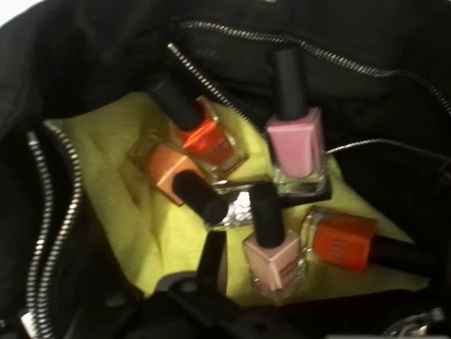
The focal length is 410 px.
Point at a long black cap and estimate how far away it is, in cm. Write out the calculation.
Pixel: (180, 107)
Edges: (152, 77), (197, 127)
Size in the image = sqrt((197 - 152)**2 + (127 - 77)**2) = 67 px
Real size ~ 3.6 cm
Depth = focal length * real size / size in the image = 410 * 3.6 / 67 = 22.0 cm
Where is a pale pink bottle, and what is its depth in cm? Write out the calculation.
Pixel: (295, 132)
Edges: (267, 125), (321, 119)
Size in the image = sqrt((321 - 267)**2 + (125 - 119)**2) = 54 px
Real size ~ 2.8 cm
Depth = focal length * real size / size in the image = 410 * 2.8 / 54 = 21.3 cm
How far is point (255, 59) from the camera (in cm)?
20.2
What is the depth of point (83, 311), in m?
0.103
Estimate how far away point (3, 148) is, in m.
0.138
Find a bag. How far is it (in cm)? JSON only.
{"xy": [437, 164], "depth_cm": 23.7}
